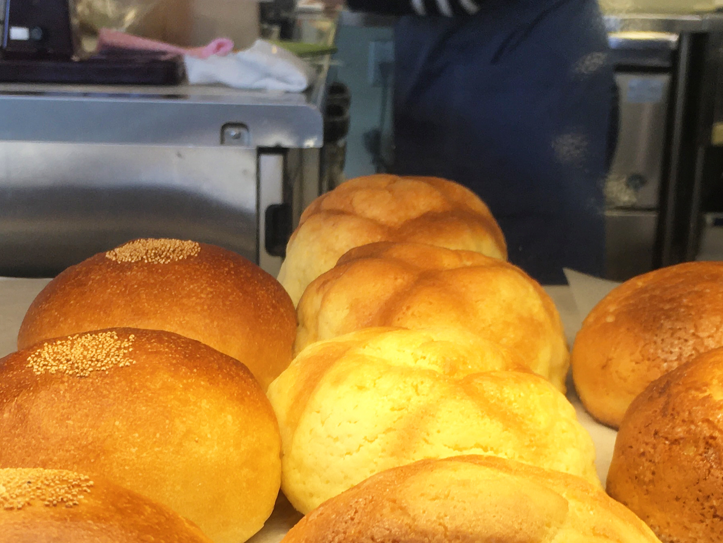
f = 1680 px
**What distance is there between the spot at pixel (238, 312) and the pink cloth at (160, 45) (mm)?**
445 millimeters

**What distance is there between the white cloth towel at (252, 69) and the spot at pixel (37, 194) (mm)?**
361 millimeters

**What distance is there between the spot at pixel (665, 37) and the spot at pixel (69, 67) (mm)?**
777 millimeters

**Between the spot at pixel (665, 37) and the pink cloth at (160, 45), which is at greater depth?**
the pink cloth at (160, 45)

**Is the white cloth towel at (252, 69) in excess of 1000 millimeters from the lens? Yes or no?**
yes

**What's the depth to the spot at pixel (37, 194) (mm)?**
2286 millimeters

